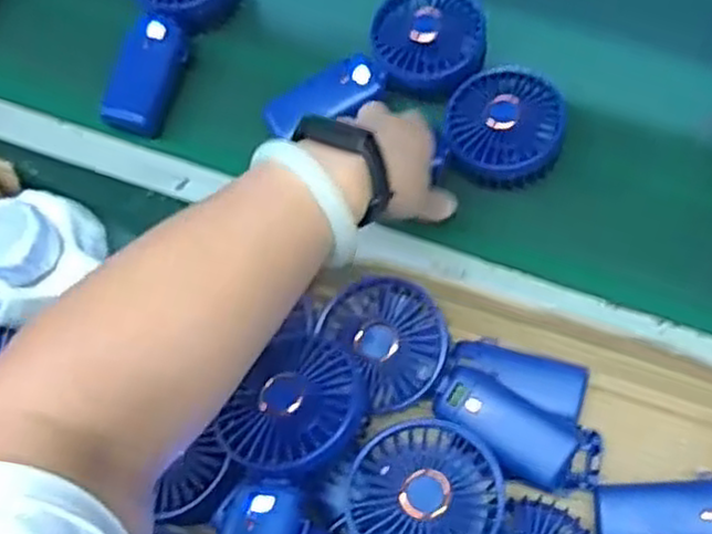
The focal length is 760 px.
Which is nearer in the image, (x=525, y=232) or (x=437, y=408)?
(x=437, y=408)

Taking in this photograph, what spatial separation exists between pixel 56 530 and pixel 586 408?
329 millimetres

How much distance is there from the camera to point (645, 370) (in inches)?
18.40

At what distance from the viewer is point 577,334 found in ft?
1.585

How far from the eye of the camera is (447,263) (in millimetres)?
554

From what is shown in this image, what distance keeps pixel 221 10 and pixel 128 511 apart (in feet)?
1.509

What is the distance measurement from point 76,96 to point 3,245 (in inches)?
17.04

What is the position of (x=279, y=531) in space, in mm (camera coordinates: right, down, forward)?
(-41, 143, 405)

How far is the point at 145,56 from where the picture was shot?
649mm

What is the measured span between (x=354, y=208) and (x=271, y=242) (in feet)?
0.205

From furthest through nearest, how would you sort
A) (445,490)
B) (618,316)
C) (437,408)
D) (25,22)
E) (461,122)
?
(25,22), (461,122), (618,316), (437,408), (445,490)

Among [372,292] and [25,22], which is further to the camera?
[25,22]

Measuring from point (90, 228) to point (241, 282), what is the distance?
0.452 feet

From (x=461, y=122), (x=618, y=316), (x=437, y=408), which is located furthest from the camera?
(x=461, y=122)

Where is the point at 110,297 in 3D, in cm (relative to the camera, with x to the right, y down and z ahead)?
(-10.3, 1.5, 34.5)

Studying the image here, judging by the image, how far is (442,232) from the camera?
566 mm

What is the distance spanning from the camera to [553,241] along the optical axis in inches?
21.84

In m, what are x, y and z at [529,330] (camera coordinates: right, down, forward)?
(0.118, 0.042, 0.502)

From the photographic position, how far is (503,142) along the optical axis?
0.557m

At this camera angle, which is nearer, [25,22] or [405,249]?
[405,249]

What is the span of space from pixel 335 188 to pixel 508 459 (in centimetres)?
19.0

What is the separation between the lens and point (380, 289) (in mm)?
497

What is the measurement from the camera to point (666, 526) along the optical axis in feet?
1.375
